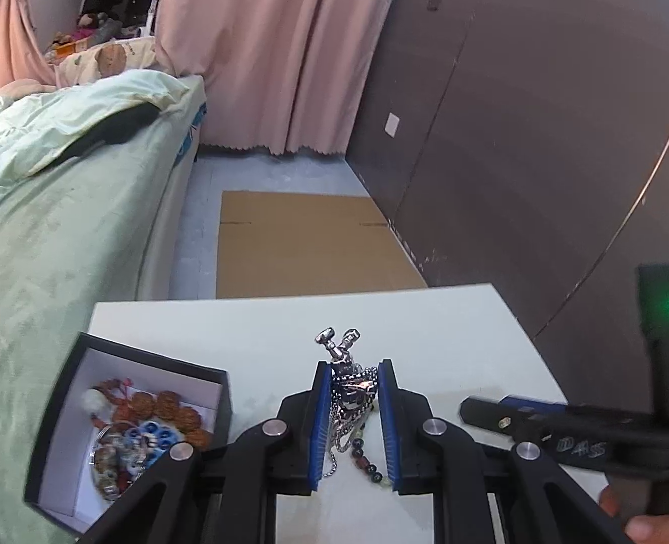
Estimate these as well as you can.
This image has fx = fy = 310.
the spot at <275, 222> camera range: 116.9 centimeters
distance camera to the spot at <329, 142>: 160.3 centimeters
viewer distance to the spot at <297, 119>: 144.8 centimeters
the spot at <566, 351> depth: 54.5 centimeters
